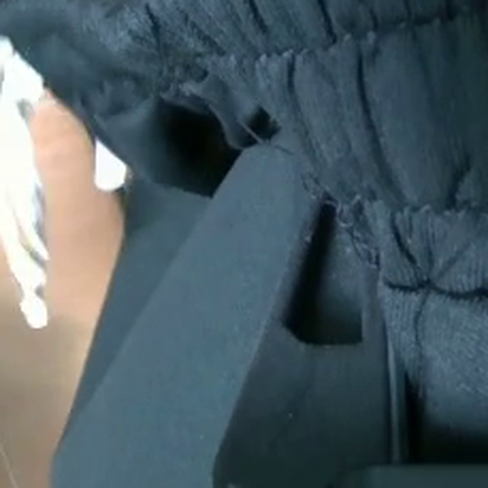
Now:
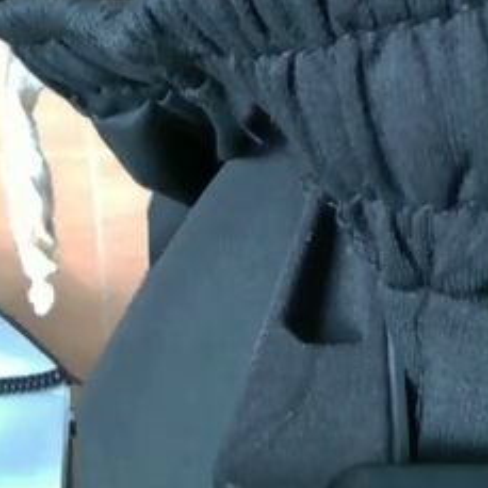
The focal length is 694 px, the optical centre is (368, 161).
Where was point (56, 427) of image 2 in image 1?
out of view
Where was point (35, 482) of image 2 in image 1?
out of view
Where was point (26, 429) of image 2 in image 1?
out of view
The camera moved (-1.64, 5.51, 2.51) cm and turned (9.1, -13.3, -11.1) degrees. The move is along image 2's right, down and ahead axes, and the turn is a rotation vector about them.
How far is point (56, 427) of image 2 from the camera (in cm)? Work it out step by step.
In image 1: out of view, so can't triangulate
Depth ≈ 83.0 cm
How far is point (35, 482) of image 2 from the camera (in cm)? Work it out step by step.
In image 1: out of view, so can't triangulate
Depth ≈ 80.1 cm
